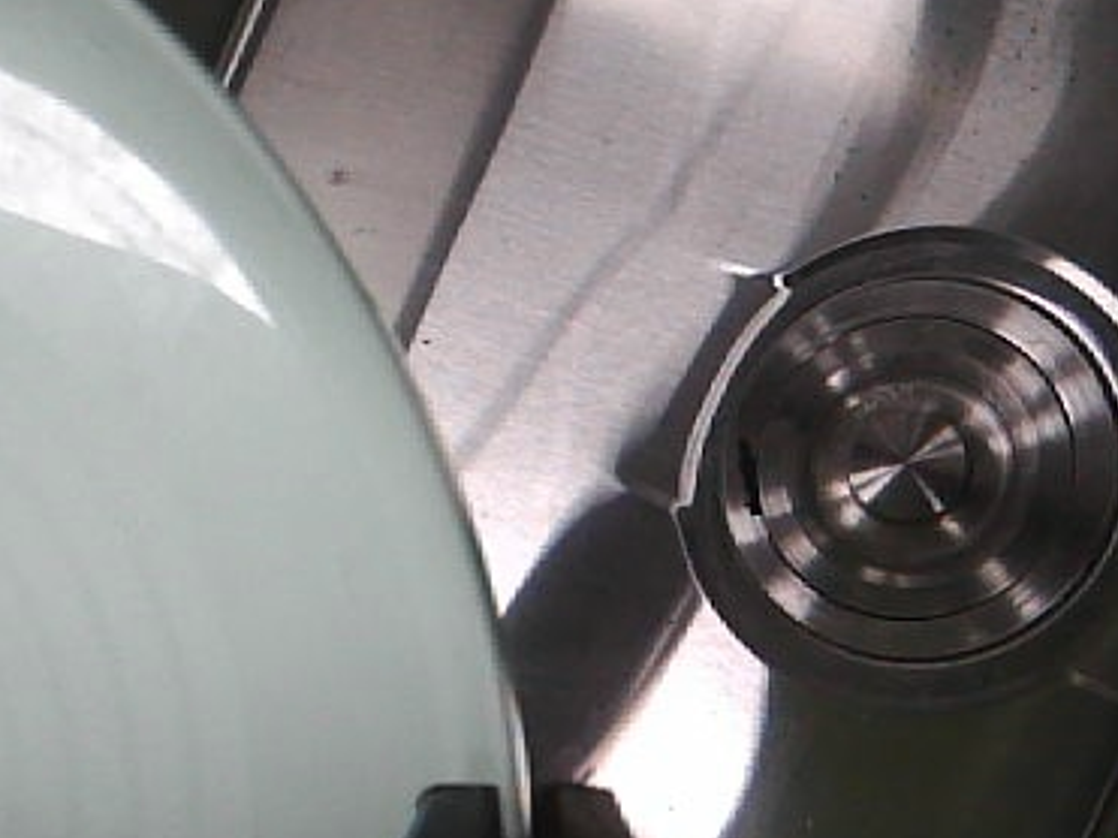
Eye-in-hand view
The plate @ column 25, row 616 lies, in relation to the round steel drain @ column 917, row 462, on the left side of it in the image.
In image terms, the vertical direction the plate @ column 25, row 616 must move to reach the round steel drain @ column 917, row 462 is up.
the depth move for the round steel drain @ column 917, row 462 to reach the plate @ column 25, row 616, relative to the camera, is closer
